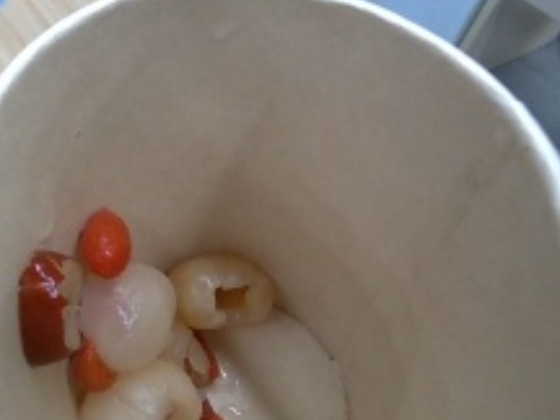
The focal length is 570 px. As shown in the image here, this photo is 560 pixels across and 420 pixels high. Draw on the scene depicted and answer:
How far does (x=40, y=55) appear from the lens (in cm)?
7.5

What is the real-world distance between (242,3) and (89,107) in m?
0.030

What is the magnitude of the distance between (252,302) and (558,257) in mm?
97

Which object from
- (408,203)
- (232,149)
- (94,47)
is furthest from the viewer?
(232,149)

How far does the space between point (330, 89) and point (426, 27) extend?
159.3cm

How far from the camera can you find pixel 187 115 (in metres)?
0.114

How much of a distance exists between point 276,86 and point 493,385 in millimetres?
61

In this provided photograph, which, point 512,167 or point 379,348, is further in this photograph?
point 379,348

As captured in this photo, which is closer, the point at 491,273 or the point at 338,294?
the point at 491,273

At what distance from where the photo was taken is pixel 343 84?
0.327 ft

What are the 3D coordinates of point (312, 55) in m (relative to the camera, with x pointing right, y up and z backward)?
(0.005, 0.026, -0.097)

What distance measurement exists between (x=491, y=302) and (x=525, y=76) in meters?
1.877

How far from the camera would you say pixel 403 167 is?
101mm

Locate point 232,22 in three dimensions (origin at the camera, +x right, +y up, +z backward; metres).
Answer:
(-0.008, 0.031, -0.093)

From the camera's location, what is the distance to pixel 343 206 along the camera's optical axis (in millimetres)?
125

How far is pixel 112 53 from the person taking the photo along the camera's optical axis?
8.7 centimetres

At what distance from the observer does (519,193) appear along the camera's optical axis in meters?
0.083

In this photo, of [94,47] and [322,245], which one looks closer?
[94,47]

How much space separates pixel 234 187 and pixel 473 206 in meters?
0.067

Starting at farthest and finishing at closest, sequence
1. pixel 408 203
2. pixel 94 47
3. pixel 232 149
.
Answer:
pixel 232 149 > pixel 408 203 > pixel 94 47

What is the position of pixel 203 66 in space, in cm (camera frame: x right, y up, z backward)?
(-1.4, 2.6, -10.1)

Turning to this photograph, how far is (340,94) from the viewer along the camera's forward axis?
102 mm

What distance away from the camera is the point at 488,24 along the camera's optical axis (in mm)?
1500
